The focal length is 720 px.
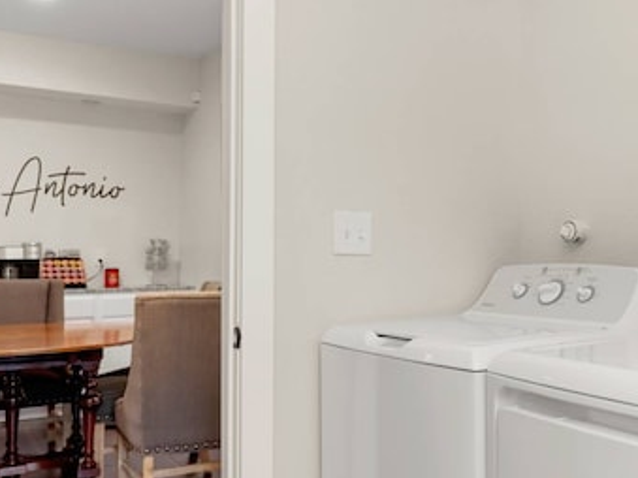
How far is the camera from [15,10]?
4555 millimetres

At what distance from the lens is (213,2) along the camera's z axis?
4.28 m

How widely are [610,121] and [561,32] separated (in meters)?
0.33

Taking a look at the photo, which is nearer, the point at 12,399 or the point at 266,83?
the point at 266,83

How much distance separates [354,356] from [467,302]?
1.73 ft

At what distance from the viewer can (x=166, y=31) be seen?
486cm

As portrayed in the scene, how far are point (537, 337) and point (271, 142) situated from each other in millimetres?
771

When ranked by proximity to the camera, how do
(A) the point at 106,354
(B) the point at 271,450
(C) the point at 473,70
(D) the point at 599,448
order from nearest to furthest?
(D) the point at 599,448
(B) the point at 271,450
(C) the point at 473,70
(A) the point at 106,354

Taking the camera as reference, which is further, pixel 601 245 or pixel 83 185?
pixel 83 185

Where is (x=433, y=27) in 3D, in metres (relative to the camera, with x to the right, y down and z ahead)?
(0.32, -0.59, 1.98)

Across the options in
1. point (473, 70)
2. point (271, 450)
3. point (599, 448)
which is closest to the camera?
point (599, 448)

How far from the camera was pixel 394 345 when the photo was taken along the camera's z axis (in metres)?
1.58

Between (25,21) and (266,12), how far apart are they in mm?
3551

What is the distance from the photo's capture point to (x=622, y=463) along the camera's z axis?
0.99m

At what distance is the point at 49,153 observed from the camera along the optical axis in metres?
5.44

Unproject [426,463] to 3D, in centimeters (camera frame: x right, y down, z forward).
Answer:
(21, 45, 140)

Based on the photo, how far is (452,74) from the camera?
2.02 meters

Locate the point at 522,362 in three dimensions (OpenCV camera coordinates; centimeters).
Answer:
(35, 21, 120)

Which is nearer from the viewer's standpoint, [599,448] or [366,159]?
[599,448]

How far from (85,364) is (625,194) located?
101 inches

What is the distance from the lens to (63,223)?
214 inches

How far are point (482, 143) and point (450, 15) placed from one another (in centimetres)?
37

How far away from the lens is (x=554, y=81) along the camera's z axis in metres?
2.03
